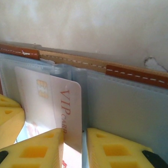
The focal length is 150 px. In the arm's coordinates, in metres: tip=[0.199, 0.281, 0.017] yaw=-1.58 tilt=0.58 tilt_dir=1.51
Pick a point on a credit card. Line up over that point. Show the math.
Credit card: at (52, 100)
Spot straight below the gripper: (75, 135)
Gap right in the image ≈ -0.014 m
Gap up in the image ≈ 0.023 m
Image right, in the arm's axes = (cos(yaw), sin(yaw)) = (cos(-1.58), sin(-1.58)) = (-0.009, -1.000)
Image up, in the arm's axes = (-sin(yaw), cos(yaw)) = (1.000, -0.009)
Move = gap right * image right + gap up * image up = -0.014 * (-0.009, -1.000) + 0.023 * (1.000, -0.009) = (0.023, 0.014) m
Target = tip + move = (0.199, 0.281) + (0.023, 0.014) = (0.222, 0.295) m
Length of the move = sqrt(0.023^2 + 0.014^2) = 0.027 m
Lined up before moving (within 0.02 m)? 0.027 >= 0.02, so no
